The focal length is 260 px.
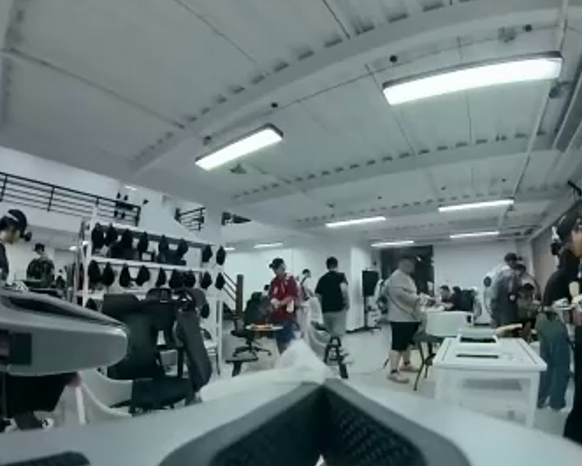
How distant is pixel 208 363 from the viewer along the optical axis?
68.62 inches

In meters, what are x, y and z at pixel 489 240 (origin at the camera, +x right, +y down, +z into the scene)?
(3.736, 0.087, 4.187)

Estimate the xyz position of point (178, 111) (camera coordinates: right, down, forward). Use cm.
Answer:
(-116.9, -124.6, 255.8)

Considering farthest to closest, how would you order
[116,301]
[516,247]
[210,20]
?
[516,247] → [116,301] → [210,20]

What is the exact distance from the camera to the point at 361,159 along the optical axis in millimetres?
3430

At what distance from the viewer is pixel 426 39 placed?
1324 mm

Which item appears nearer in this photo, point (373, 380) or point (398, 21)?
point (398, 21)

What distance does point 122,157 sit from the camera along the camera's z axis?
348.6 centimetres

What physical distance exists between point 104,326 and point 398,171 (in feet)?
11.685

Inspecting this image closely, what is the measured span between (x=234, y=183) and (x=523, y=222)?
5.121 meters

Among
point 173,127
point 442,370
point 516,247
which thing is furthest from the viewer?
point 516,247

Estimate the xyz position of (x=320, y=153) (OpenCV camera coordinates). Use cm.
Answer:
(37.6, -103.3, 337.0)

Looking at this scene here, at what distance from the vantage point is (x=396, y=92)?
1.628 meters

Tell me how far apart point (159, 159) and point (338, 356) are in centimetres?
310.6

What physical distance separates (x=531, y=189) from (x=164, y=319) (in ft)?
19.156

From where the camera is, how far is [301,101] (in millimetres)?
2390

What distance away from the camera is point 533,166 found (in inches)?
109.60

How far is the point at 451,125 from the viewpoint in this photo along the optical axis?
8.039 ft

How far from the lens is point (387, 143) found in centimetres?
297.0

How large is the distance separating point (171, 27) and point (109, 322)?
2199 millimetres

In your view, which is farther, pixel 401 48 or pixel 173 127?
pixel 173 127

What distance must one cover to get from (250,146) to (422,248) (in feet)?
12.974

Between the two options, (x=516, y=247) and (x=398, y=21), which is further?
(x=516, y=247)
